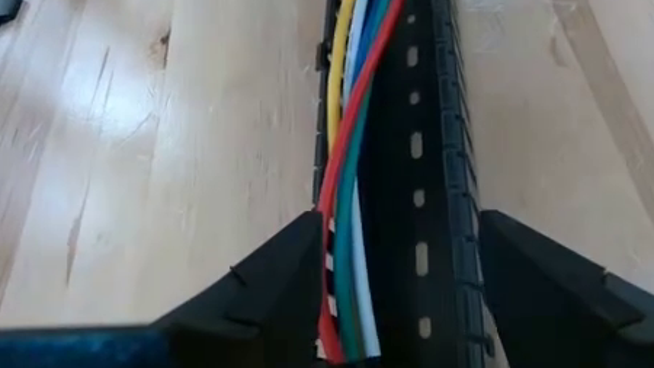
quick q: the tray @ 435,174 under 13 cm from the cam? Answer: no
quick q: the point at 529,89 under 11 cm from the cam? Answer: no
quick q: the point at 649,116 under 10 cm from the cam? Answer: no
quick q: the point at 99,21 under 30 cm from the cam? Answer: no
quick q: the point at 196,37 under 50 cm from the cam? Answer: yes
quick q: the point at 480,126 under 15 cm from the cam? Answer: no
